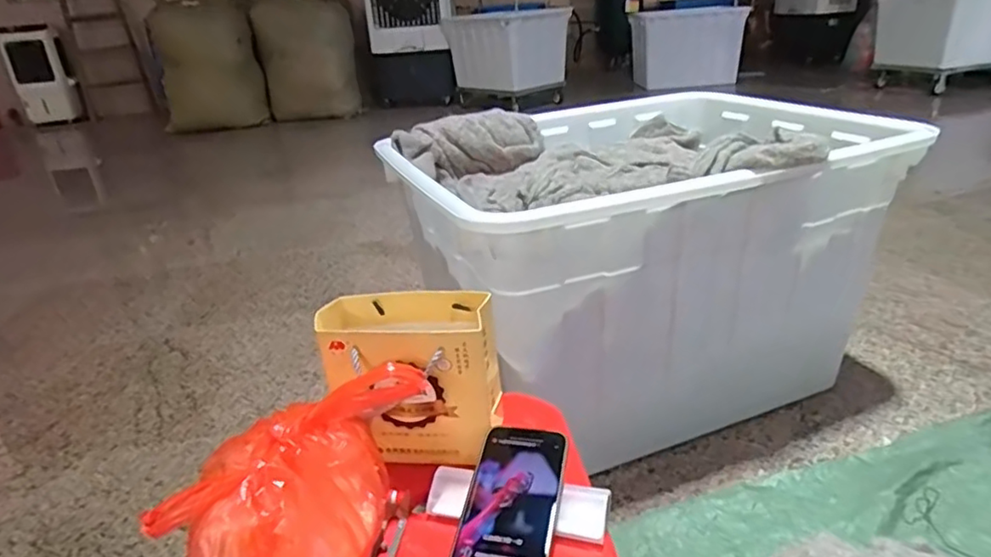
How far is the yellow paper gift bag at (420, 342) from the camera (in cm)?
60.3
